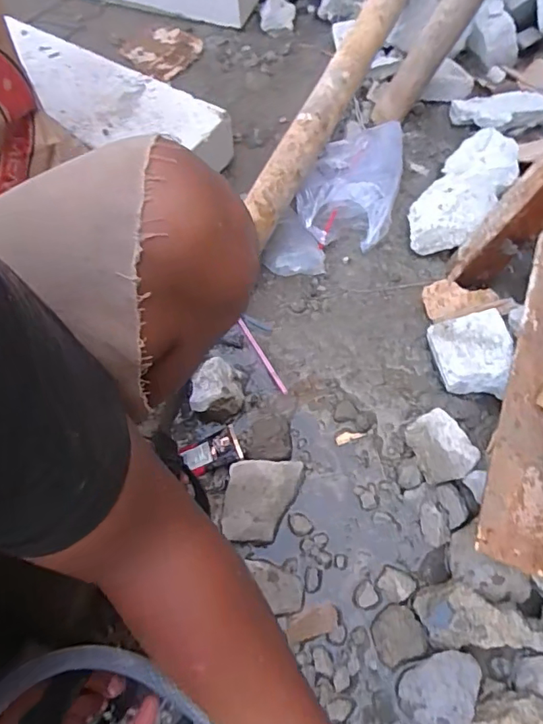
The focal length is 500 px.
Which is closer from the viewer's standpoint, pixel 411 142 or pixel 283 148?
pixel 283 148

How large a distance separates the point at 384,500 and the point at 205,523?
1.264ft

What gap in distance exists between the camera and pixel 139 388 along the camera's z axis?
1.022ft

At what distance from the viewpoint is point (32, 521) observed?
0.217 m

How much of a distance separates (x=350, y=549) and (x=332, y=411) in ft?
0.597

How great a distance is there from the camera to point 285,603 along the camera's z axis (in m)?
0.567

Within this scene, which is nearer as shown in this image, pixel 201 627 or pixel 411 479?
pixel 201 627

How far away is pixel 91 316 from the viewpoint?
27.2cm

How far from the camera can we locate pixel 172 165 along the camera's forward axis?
0.266 metres

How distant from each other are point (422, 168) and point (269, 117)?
1.112ft

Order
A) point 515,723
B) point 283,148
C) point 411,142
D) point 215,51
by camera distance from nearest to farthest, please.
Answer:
point 515,723 → point 283,148 → point 411,142 → point 215,51

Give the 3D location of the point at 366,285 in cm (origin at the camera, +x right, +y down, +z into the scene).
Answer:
(15.4, -12.5, 81.3)

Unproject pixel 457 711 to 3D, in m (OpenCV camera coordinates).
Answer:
(0.192, 0.361, 0.518)

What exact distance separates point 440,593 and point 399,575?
5.0 cm

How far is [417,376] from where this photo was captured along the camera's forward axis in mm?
726

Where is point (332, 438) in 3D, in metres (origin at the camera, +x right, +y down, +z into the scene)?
(0.083, 0.103, 0.678)

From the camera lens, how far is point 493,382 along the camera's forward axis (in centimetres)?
66.2

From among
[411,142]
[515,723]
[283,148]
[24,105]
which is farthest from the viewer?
[411,142]

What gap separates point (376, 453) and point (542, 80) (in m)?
0.932

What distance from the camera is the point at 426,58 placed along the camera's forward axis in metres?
0.897

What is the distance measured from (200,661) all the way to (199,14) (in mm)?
1325

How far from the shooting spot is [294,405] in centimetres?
71.1

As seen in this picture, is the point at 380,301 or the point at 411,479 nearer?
the point at 411,479
